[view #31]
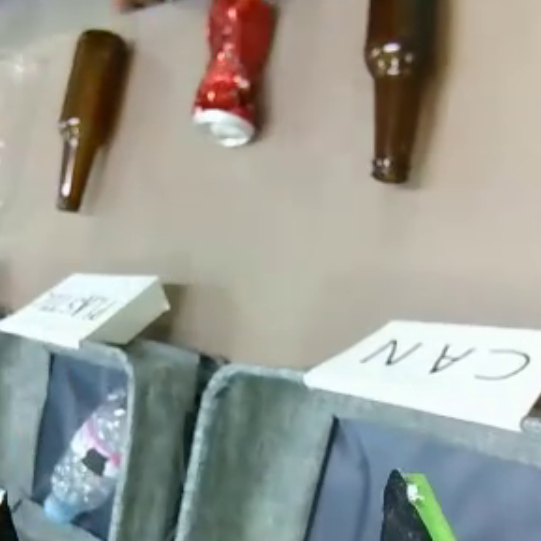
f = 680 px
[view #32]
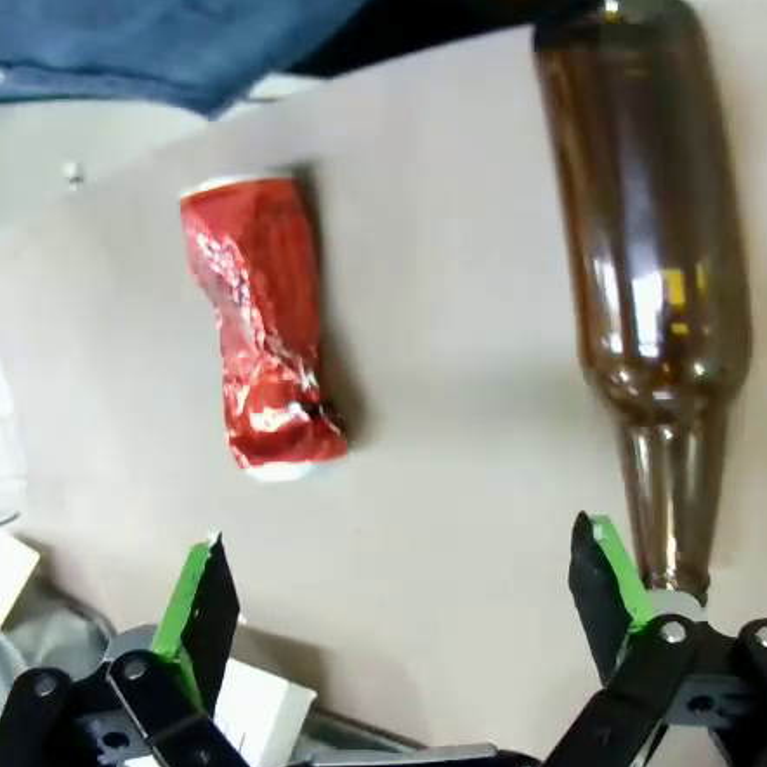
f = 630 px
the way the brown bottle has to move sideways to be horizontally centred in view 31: right.
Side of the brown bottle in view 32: right.
